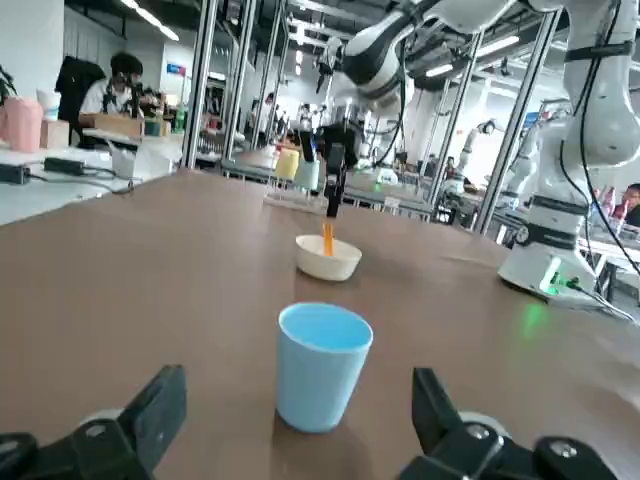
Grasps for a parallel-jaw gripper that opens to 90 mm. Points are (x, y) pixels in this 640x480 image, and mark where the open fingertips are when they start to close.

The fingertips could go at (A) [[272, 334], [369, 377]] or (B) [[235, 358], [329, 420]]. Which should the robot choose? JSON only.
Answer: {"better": "A", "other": "misses"}

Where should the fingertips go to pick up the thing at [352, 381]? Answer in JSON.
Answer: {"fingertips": [[265, 340], [371, 368]]}

